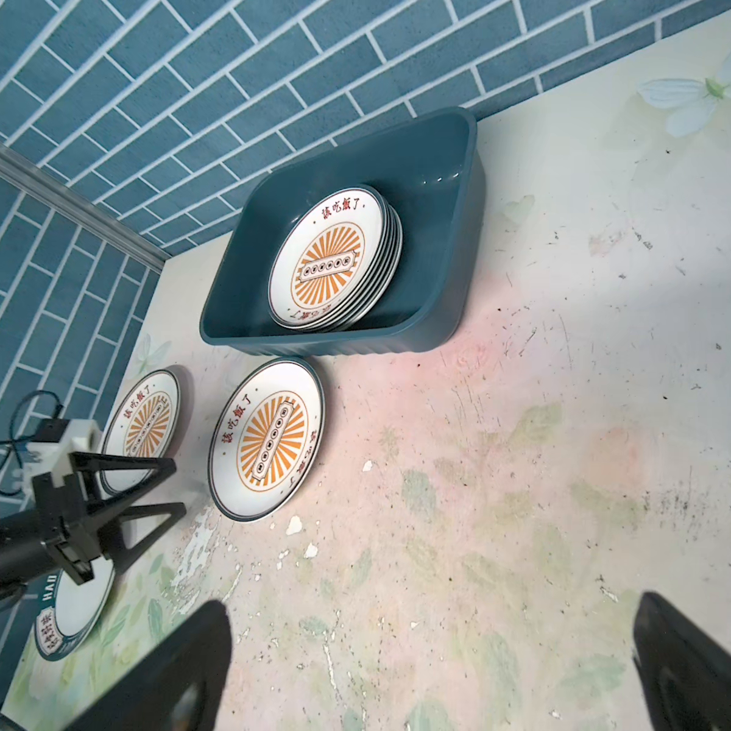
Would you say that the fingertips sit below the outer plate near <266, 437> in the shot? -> Yes.
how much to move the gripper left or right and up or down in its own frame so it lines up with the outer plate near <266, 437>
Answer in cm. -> It's 18.3 cm to the left and 18.8 cm down.
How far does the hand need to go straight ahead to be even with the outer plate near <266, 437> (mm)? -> Around 350 mm forward.
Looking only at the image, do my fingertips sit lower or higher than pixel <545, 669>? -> The fingertips are higher in the image.
